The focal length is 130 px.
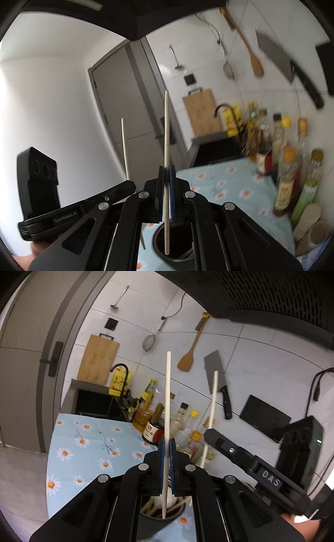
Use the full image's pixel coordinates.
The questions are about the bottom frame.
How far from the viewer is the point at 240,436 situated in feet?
1.282

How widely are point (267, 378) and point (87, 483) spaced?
647 millimetres

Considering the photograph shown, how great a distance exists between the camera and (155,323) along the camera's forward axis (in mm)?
948

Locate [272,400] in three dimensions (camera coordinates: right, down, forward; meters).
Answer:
(0.339, -0.033, 0.315)

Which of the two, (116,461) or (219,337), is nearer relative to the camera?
(116,461)

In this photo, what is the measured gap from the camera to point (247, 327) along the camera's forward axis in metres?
0.389

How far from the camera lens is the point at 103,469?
34.3 cm

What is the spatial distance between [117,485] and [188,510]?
14.98 inches

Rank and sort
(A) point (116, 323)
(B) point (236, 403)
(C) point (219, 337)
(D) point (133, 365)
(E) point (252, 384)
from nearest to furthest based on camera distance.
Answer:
1. (E) point (252, 384)
2. (B) point (236, 403)
3. (C) point (219, 337)
4. (A) point (116, 323)
5. (D) point (133, 365)

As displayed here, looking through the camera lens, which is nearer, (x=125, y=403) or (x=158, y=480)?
(x=158, y=480)

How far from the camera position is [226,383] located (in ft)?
1.462

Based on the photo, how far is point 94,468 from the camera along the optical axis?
33.1 cm

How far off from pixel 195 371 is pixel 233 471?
0.466 m

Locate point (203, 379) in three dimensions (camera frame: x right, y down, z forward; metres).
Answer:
(0.159, -0.134, 0.543)

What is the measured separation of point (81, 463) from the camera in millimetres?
314

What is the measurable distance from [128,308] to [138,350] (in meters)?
0.400

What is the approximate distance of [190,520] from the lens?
0.281 metres
